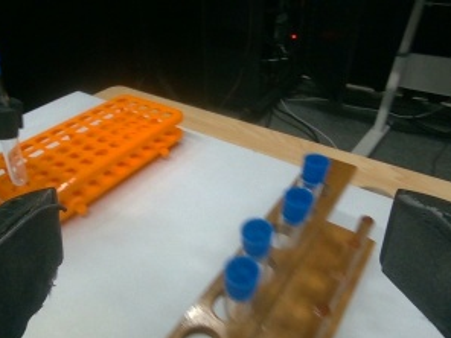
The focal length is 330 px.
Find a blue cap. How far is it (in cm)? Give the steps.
Position in the image: (243, 267)
Opposite edges: (242, 256), (242, 300)
Apparent span = 300 - 256 = 44 px
Physical span ≈ 2.0 cm
Distance from the camera = focal length · physical span / apparent span = 330 · 2.0 / 44 = 15.0 cm
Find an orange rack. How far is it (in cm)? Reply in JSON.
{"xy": [87, 154], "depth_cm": 37.7}
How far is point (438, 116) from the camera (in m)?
1.708
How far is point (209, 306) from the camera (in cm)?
17.9
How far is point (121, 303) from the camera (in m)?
0.279
